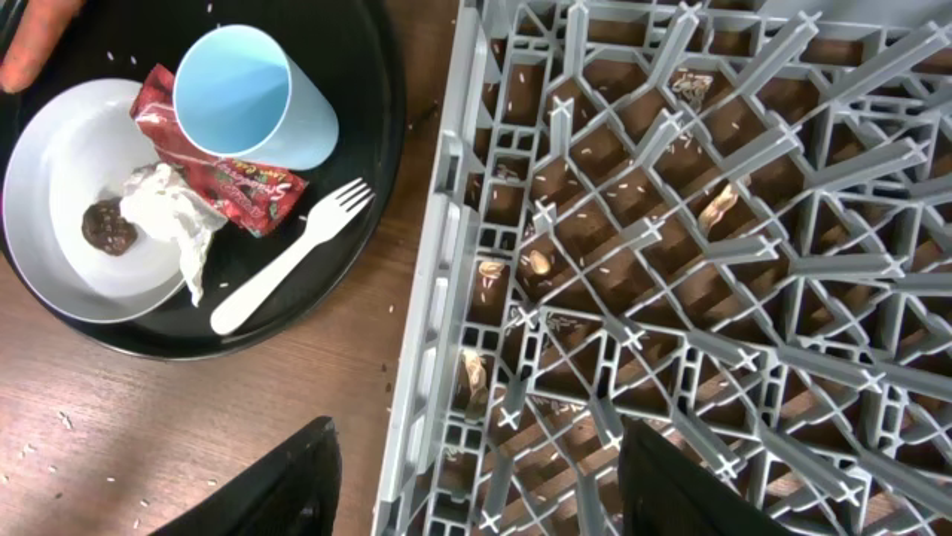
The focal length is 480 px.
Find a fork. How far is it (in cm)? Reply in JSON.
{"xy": [342, 206], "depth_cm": 34.9}
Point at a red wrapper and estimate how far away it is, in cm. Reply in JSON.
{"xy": [253, 191], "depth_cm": 35.1}
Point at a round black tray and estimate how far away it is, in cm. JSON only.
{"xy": [332, 34], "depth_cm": 36.1}
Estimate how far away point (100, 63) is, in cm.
39.5
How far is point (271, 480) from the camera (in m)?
0.07
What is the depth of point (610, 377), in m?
0.31
